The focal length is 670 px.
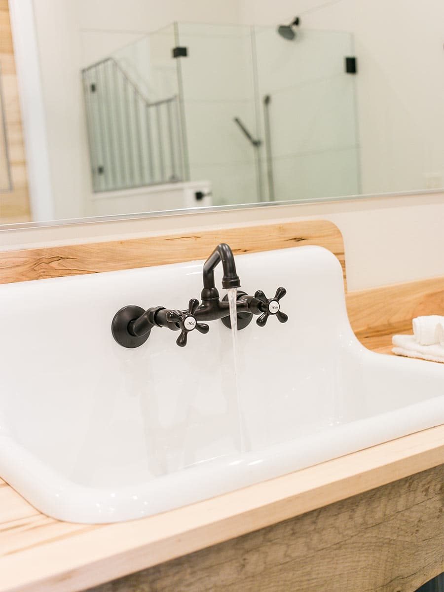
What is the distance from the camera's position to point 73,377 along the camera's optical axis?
101 centimetres

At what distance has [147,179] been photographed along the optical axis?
46.5 inches

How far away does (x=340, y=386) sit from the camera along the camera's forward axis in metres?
1.22

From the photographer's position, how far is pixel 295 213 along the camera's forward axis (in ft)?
4.43

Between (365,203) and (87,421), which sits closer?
(87,421)

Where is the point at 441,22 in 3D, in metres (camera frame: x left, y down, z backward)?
(-0.50, -0.62, -1.51)

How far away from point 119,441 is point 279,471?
401 millimetres

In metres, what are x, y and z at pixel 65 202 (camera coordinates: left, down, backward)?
(0.26, -0.16, -1.11)

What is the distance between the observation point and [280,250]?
125cm

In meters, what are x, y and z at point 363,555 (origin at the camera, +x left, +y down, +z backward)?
(-0.15, 0.28, -0.73)

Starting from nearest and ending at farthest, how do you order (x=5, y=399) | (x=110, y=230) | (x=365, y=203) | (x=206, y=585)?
(x=206, y=585) < (x=5, y=399) < (x=110, y=230) < (x=365, y=203)

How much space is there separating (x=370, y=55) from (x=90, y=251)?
786 millimetres

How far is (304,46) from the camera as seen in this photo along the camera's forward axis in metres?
1.37

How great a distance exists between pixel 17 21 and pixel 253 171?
49 centimetres

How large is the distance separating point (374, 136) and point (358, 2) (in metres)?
0.29

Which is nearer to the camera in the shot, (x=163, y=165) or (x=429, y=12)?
(x=163, y=165)

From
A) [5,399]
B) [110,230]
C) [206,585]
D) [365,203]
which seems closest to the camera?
[206,585]

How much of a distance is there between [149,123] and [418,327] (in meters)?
0.62

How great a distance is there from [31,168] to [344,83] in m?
0.72

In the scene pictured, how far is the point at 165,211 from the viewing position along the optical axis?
1197 millimetres

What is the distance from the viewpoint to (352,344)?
1.26 meters

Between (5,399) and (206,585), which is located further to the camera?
(5,399)

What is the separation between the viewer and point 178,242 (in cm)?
119
